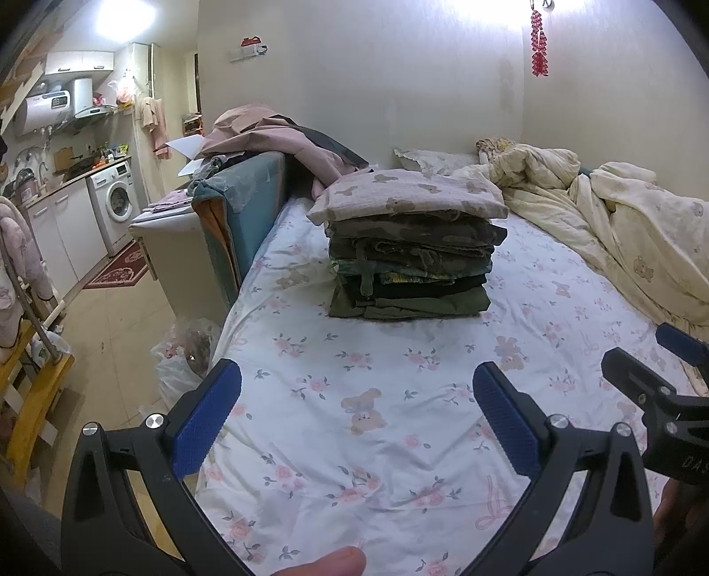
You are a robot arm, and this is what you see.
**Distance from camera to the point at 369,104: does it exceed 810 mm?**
yes

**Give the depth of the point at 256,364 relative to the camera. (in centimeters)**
It's 34.6 cm away.

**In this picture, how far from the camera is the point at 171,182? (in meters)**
Depth: 2.515 m.

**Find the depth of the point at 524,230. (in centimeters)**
Estimated at 77.6 cm.

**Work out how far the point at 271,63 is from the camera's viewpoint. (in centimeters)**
Depth: 112.9 cm.

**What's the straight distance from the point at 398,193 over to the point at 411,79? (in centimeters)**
I get 140.8 cm.

